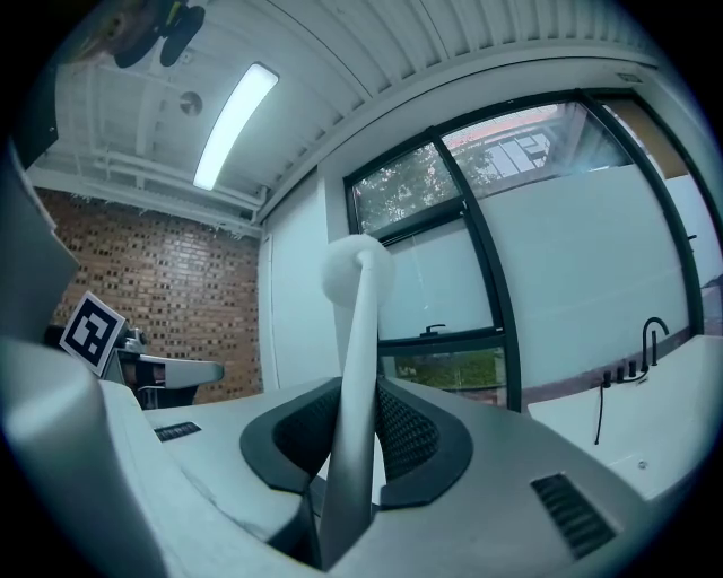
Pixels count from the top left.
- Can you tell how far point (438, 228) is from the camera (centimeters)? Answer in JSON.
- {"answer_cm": 129.2}
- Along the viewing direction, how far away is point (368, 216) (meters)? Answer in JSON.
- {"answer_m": 1.780}
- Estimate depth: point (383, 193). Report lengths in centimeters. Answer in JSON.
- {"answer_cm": 170.1}
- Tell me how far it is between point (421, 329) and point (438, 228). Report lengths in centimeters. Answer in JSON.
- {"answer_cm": 83.2}
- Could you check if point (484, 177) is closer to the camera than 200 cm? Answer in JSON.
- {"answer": true}
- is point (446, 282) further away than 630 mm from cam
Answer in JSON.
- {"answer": true}
